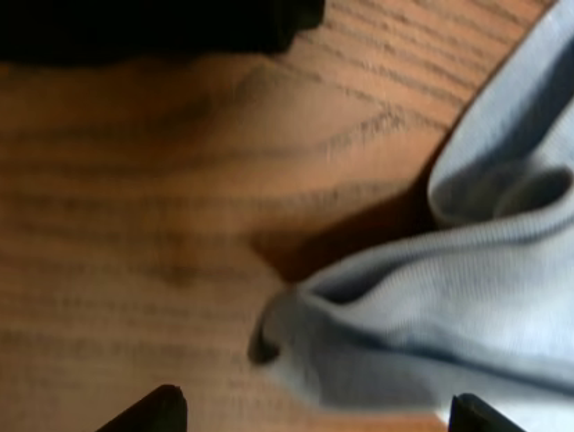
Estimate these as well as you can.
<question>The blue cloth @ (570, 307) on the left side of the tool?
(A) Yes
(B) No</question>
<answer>B</answer>
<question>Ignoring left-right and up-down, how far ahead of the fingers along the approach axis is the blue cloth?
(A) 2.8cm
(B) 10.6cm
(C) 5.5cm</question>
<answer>A</answer>
